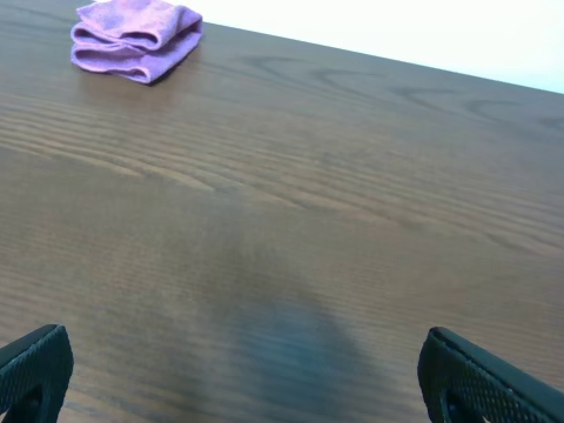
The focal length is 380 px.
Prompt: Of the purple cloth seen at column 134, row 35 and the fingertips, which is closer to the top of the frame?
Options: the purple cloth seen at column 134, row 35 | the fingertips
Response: the purple cloth seen at column 134, row 35

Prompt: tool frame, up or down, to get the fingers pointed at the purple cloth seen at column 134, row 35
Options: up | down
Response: up

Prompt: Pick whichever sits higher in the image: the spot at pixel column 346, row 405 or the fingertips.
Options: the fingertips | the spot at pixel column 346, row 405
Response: the fingertips

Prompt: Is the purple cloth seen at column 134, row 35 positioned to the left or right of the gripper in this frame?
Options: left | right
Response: left

